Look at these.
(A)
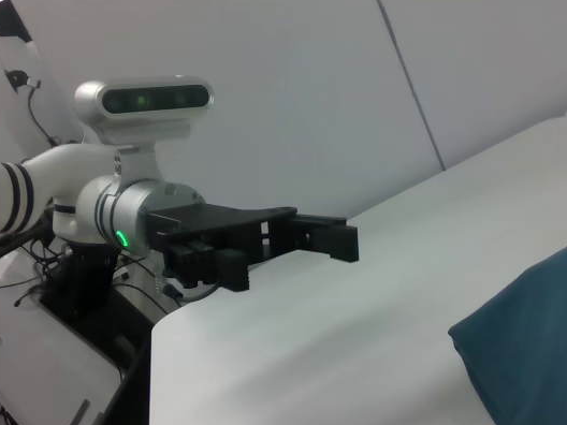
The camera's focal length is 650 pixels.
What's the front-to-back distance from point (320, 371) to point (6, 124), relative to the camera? 1097 mm
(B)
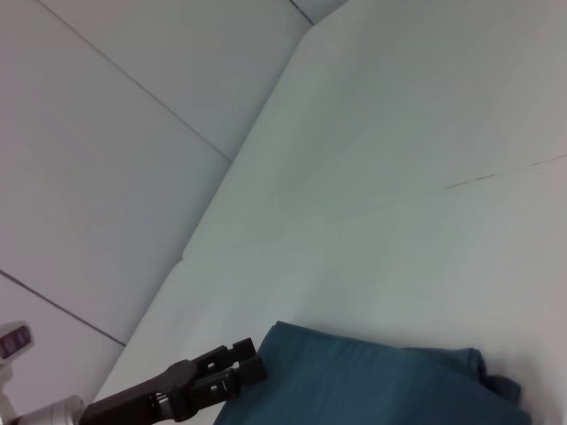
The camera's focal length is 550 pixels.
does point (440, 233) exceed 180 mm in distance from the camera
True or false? true
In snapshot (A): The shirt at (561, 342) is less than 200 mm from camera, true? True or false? false
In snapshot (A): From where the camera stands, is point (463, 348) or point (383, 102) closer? point (463, 348)
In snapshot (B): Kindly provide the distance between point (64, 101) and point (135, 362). 407 mm
